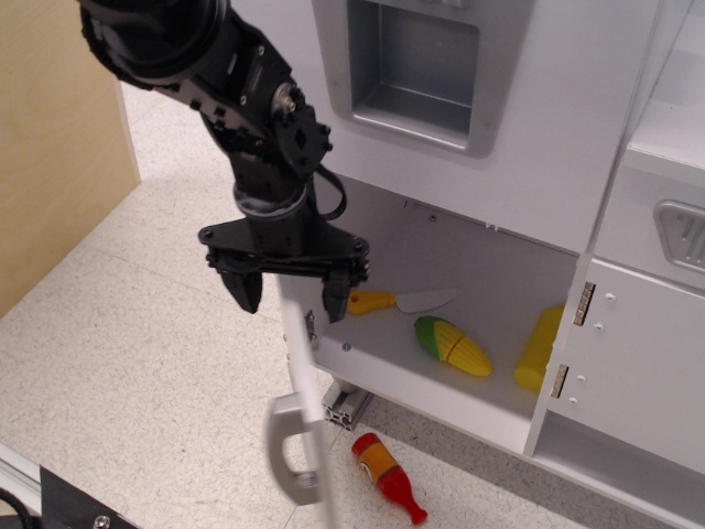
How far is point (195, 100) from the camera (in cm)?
26.8
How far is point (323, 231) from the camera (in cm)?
39.8
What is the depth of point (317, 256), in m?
0.39
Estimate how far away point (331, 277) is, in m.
0.40
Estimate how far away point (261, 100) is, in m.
0.28
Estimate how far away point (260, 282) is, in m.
0.46
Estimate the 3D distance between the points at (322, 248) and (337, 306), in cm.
4.5
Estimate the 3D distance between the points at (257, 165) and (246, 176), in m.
0.01
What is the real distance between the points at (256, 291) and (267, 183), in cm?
12.5
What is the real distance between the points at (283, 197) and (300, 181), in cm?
1.2
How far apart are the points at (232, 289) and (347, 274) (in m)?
0.08
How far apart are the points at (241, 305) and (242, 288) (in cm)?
2.4
